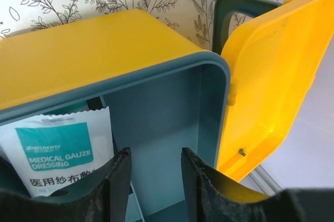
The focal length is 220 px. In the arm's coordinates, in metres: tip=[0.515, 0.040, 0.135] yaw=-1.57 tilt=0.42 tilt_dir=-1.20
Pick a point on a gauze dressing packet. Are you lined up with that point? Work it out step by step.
Gauze dressing packet: at (56, 152)
Going straight down, the gripper lands at: (143, 127)
Offset right in the image ≈ -0.059 m
Offset up in the image ≈ 0.018 m, ignoring height (the point only appears below the landing spot because of the viewpoint)
Image right, in the arm's axes = (cos(yaw), sin(yaw)) = (cos(-1.57), sin(-1.57)) = (0.001, -1.000)
Image up, in the arm's axes = (-sin(yaw), cos(yaw)) = (1.000, 0.001)
Move = offset right × image right + offset up × image up = -0.059 × (0.001, -1.000) + 0.018 × (1.000, 0.001) = (0.018, 0.059) m
Target = tip + move = (0.515, 0.040) + (0.018, 0.059) = (0.533, 0.099) m
Distance to move = √(0.018² + 0.059²) = 0.062 m
Lined up (within 0.02 m)? 0.062 ≥ 0.02, so no
